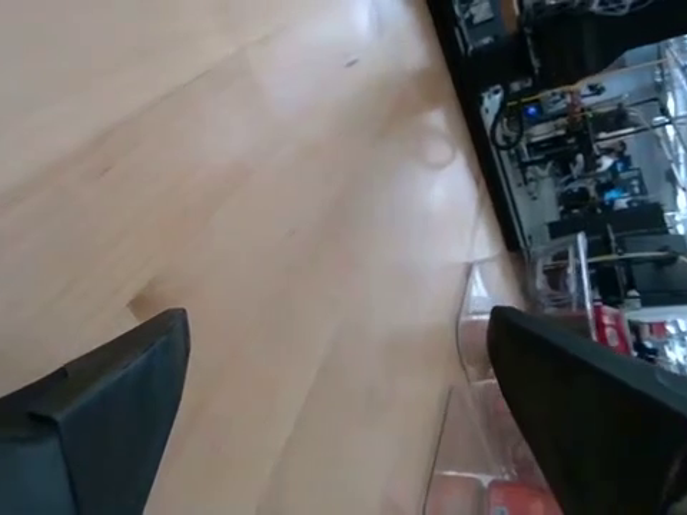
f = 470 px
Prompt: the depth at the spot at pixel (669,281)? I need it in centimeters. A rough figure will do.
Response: about 353cm

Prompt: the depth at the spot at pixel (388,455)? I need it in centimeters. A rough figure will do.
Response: about 28cm

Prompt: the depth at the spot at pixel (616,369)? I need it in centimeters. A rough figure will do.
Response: about 8cm

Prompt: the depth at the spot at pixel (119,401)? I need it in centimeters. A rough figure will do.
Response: about 7cm

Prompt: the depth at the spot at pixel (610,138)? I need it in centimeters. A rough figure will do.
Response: about 407cm

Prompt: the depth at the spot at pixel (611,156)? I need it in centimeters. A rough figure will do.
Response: about 403cm

